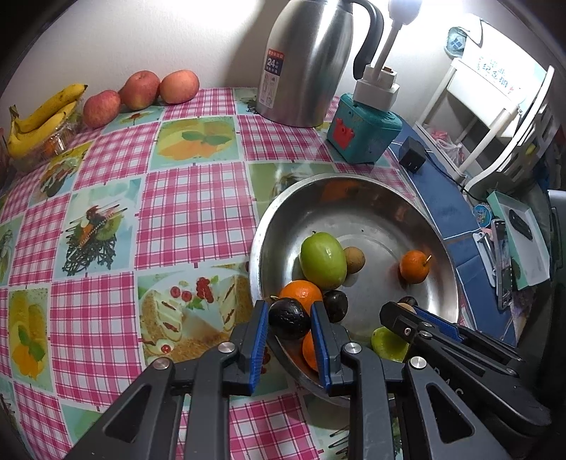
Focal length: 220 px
Relative to the camera, the dark round plum at (289, 318) sits at a depth of eleven centimetres.
The distance between the camera and pixel (437, 280) comes out to twenty-one centimetres.
Pixel (411, 187) sits thirty centimetres from the camera.
The distance from the camera to pixel (409, 124) is fifty centimetres.
